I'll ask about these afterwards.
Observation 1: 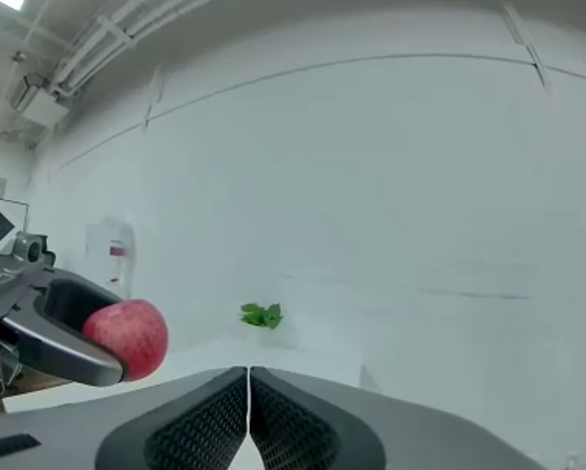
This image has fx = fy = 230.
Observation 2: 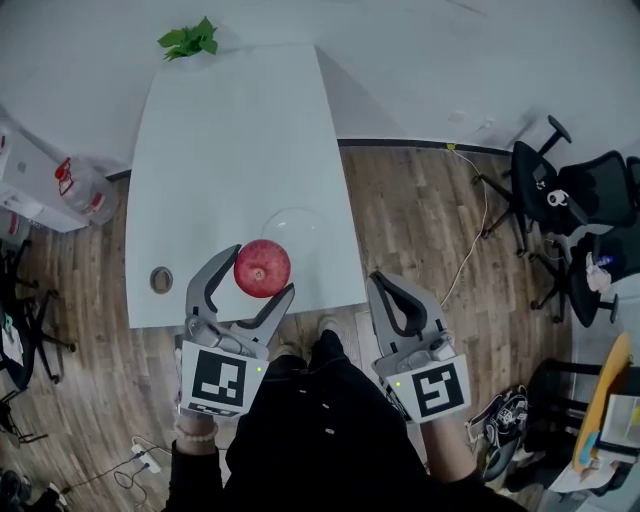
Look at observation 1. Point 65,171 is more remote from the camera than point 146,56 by 26 cm.
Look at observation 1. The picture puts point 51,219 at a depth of 194 cm.
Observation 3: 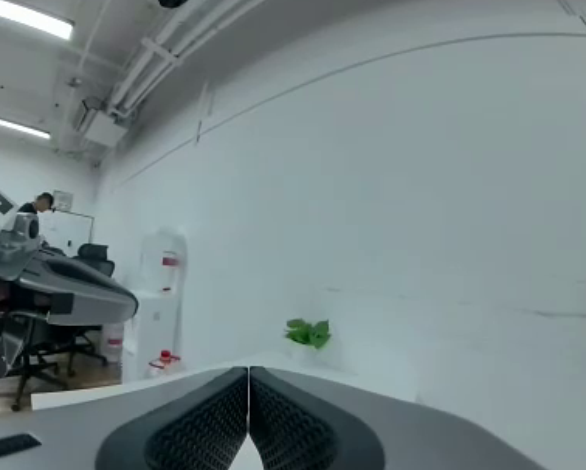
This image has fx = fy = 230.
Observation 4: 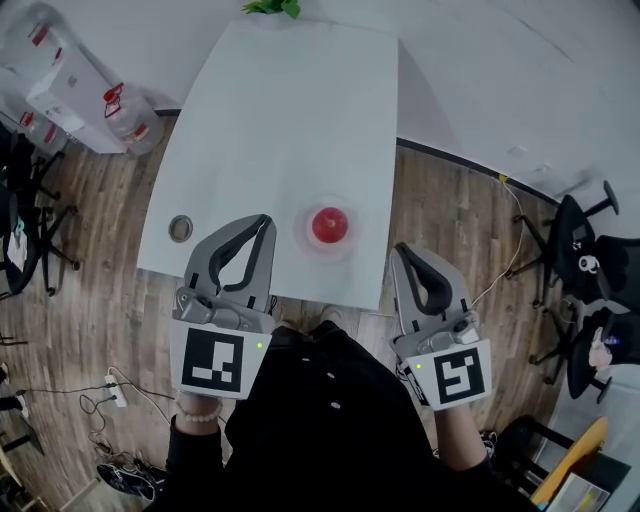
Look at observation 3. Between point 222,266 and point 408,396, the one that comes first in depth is point 408,396.
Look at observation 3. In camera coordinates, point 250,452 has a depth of 34 cm.
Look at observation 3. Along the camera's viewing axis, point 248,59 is 151 cm out.
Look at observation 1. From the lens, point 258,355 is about 79 cm away.
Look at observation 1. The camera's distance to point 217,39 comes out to 136 cm.
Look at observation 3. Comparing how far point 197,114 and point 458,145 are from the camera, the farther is point 197,114.
